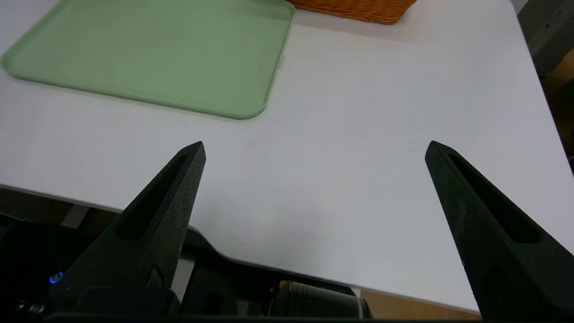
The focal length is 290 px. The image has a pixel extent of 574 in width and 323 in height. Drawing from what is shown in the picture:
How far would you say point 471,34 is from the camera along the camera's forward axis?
0.499 metres

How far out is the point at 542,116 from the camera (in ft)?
1.345

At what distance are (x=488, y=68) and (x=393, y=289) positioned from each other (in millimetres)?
387

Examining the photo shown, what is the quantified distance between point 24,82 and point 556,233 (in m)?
0.686

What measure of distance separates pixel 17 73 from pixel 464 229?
0.543 metres

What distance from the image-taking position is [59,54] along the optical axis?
1.376 ft

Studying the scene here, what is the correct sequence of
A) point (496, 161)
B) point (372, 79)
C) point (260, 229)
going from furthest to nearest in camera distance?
point (372, 79) > point (496, 161) > point (260, 229)

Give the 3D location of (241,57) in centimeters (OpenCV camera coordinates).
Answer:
(-7.2, -15.9, 43.5)

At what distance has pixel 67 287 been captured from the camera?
2.37 inches

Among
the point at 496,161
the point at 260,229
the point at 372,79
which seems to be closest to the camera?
the point at 260,229

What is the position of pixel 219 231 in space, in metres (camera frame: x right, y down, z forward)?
(-0.073, 0.071, 0.302)

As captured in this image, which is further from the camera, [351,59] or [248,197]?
[351,59]

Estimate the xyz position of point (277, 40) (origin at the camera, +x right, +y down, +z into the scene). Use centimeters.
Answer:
(-1.9, -19.5, 46.0)

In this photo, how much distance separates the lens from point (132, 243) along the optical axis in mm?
71

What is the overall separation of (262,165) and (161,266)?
26.8 cm

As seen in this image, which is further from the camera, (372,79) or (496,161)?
(372,79)

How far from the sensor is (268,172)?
340 mm

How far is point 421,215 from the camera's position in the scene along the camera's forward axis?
323mm

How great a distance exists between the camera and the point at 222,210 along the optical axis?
0.314 m

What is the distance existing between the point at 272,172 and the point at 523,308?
287 mm

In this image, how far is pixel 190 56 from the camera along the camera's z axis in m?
0.431

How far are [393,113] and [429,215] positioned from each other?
148 mm

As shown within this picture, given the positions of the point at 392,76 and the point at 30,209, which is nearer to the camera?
the point at 30,209
